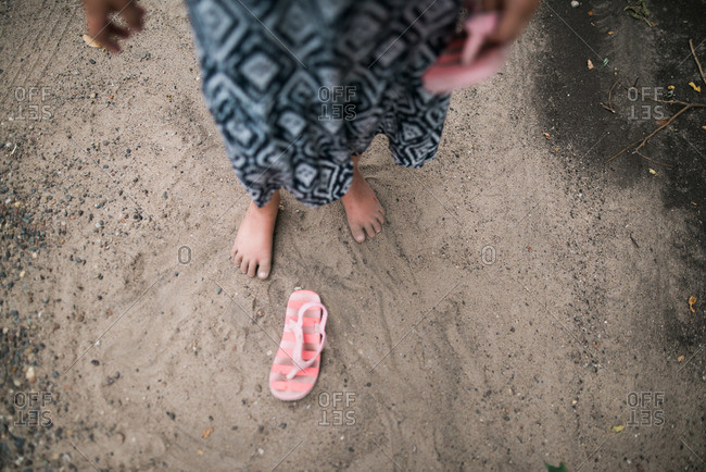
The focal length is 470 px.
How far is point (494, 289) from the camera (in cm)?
92.8
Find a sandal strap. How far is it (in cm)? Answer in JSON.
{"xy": [301, 337], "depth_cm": 83.1}
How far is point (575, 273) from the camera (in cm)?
95.2
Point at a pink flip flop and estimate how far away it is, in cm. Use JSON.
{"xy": [299, 347], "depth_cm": 81.9}
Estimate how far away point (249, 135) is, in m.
0.591
